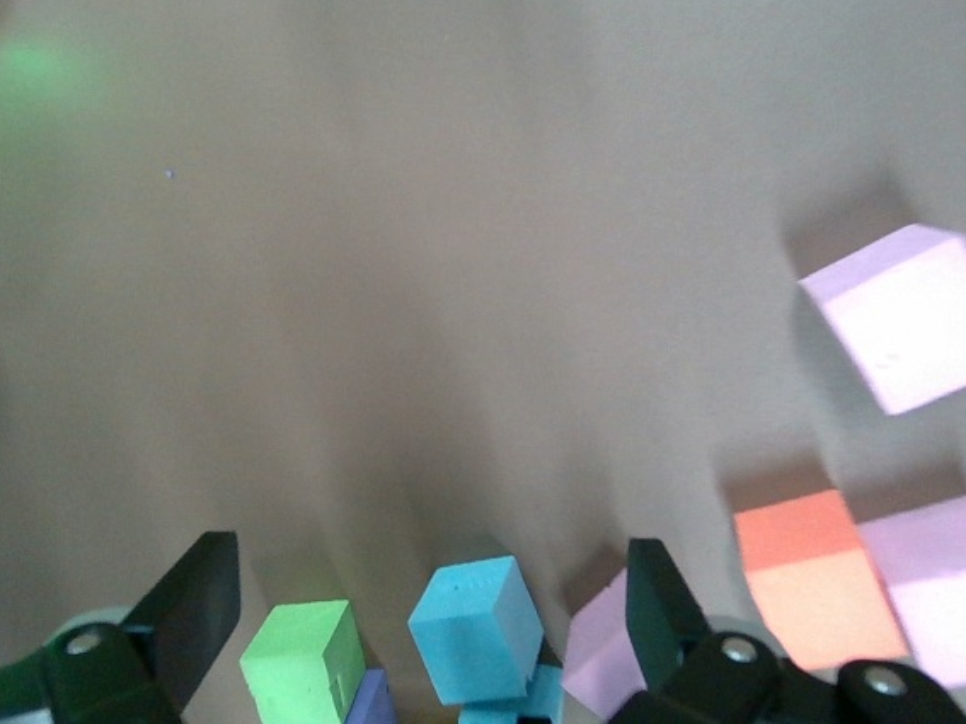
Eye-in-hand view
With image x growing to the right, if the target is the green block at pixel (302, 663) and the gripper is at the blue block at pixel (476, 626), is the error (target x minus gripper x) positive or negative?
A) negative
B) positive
A
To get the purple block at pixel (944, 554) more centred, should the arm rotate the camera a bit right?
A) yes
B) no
A
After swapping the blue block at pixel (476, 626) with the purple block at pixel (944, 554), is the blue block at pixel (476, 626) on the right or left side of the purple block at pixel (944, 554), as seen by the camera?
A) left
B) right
B
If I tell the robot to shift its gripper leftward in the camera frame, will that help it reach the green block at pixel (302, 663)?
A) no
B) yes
B
